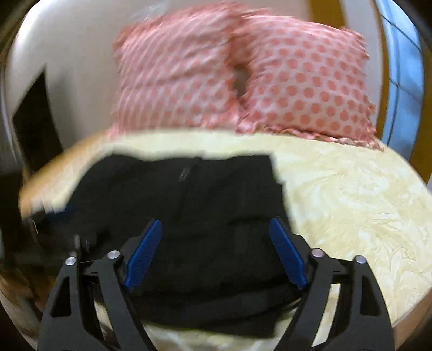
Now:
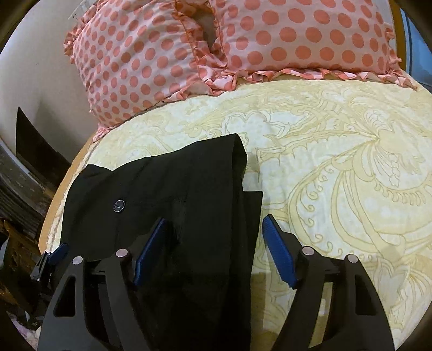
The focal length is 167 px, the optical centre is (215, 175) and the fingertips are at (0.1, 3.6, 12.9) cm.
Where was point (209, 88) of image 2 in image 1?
[233, 128]
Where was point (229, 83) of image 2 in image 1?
[249, 129]
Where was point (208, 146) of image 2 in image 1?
[247, 160]
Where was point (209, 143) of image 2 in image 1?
[248, 158]
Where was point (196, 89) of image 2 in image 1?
[223, 126]
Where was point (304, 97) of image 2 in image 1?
[300, 149]
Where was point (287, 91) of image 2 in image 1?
[289, 143]
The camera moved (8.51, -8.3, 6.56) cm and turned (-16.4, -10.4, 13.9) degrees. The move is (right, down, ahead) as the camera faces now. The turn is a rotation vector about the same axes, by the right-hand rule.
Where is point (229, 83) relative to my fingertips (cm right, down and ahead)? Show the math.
Same point in image 1: (249, 129)
Lens distortion: significant, but it mostly cancels in the depth
With the camera's turn undone = (249, 129) rotated by (16.4, 10.4, -13.9) degrees = (268, 55)
Disparity in x = 268 − 229 = 39 px
Pixels from centre = 268 − 215 = 53 px
Depth = (focal length × move right − pixels from centre × move ahead) / disparity = (167 × 8.51 − 53 × 6.56) / 39 = (1421.17 − 347.68) / 39 = 1073.49 / 39 = 27.5 cm
Right of the camera ≈ 2.4 cm
Down from the camera ≈ -17.0 cm
Offset = (right, down, depth) − fingertips = (2.4, -17.0, 27.5) − (0.1, 3.6, 12.9) = (2.3, -20.6, 14.6) cm
If I closed now, would that point be between the fingertips? no
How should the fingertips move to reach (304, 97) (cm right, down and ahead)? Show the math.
Same point in image 1: (300, 149)
Lens distortion: too large to triangulate
Estimated depth ≈ 18.9 cm
Right of the camera ≈ 12.3 cm
Down from the camera ≈ -10.8 cm
Offset = (right, down, depth) − fingertips = (12.3, -10.8, 18.9) − (0.1, 3.6, 12.9) = (12.2, -14.4, 6.0) cm
If I closed now, would that point be between the fingertips? no
